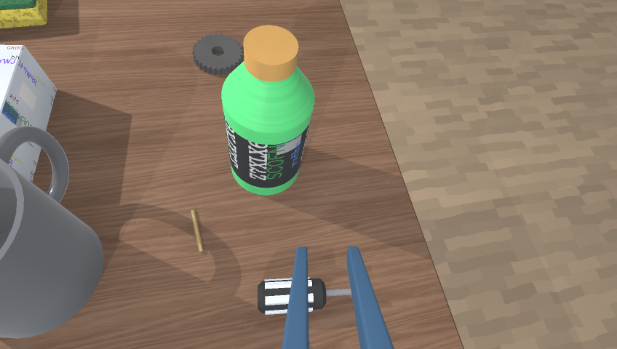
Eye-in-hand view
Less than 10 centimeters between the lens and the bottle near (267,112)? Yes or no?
No
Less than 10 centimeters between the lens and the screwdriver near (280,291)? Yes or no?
No
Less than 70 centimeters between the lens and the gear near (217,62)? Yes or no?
Yes
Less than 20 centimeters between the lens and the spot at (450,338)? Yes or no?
No
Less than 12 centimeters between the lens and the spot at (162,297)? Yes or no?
No
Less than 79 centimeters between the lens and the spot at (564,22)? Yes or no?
No
